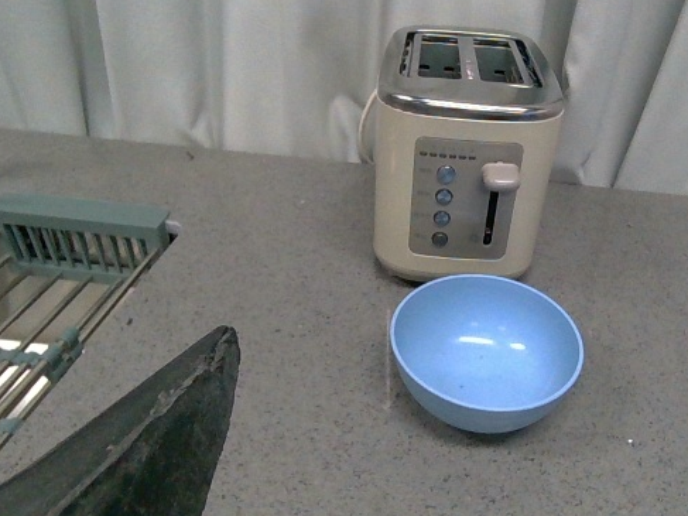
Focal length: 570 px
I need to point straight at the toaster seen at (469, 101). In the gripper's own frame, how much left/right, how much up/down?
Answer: right by 0.032 m, down by 0.052 m
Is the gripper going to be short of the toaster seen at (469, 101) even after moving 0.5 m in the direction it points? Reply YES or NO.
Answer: NO
